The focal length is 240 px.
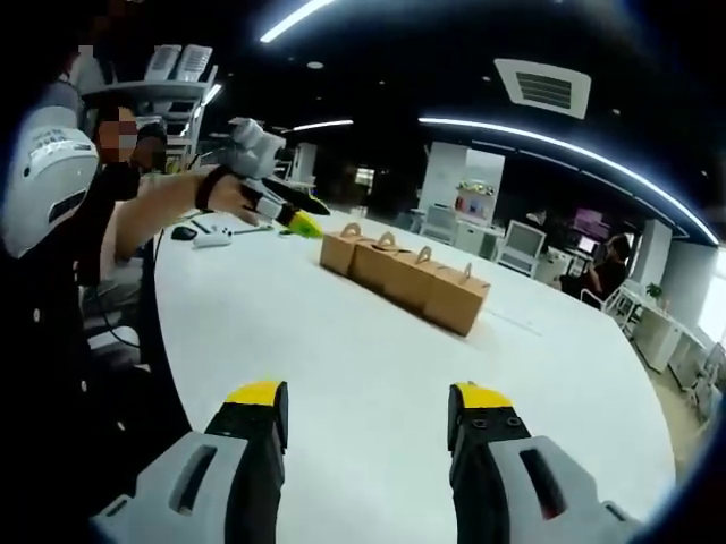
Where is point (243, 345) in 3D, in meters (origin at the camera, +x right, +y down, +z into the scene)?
(-0.165, 0.095, 0.278)

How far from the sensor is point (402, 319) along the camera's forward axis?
1.383 feet

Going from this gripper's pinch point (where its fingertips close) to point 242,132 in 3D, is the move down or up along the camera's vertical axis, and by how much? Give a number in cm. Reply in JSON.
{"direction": "up", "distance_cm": 24.4}

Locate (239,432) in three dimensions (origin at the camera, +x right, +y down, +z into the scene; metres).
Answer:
(-0.044, 0.054, 0.060)

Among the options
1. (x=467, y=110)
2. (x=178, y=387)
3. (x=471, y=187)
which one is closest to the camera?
(x=178, y=387)

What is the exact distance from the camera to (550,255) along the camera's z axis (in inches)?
89.60

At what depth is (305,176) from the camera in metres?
5.413

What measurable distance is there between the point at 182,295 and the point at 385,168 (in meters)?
5.530

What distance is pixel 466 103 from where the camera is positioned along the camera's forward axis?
8.951ft

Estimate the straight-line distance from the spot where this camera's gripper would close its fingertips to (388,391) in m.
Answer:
0.155

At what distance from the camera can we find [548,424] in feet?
0.665

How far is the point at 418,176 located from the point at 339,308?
5531mm

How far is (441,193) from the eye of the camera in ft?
16.984

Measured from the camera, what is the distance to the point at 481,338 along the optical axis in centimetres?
39.8

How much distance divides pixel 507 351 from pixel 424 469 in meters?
0.285

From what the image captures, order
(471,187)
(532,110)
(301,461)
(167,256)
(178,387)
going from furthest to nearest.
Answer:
(471,187)
(532,110)
(167,256)
(178,387)
(301,461)

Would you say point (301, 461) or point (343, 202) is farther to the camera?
point (343, 202)

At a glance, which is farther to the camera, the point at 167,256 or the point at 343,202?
the point at 343,202

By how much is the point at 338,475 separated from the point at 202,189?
1.264ft

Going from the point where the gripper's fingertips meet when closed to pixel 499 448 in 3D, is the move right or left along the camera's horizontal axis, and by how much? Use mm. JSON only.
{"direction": "right", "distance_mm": 31}

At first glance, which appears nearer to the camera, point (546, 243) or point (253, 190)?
point (253, 190)

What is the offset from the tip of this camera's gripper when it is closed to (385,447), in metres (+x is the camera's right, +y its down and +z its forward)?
(0.005, 0.110, 0.057)

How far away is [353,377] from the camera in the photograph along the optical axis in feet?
0.885

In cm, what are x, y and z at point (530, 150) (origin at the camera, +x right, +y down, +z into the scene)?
(329.8, -251.8, 356.2)

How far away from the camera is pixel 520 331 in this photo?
1.446 ft

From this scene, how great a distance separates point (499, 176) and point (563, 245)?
1951mm

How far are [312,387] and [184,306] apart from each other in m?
0.261
